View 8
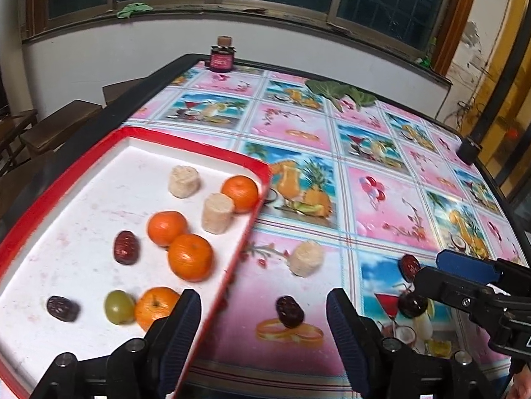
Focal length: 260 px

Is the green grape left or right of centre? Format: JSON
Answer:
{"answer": "left"}
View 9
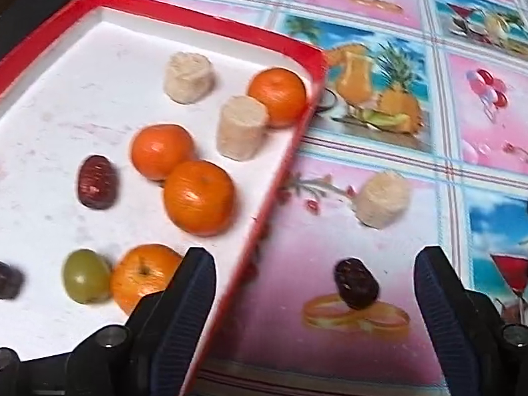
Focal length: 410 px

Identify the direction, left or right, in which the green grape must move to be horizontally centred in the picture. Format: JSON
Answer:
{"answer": "right"}
